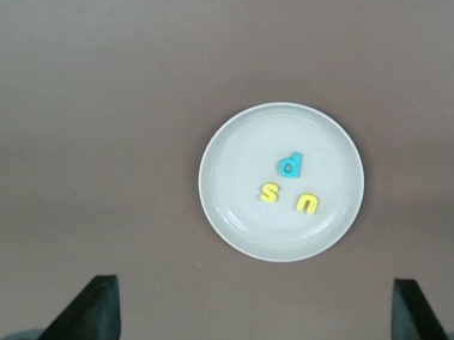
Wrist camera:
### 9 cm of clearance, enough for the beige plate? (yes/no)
no

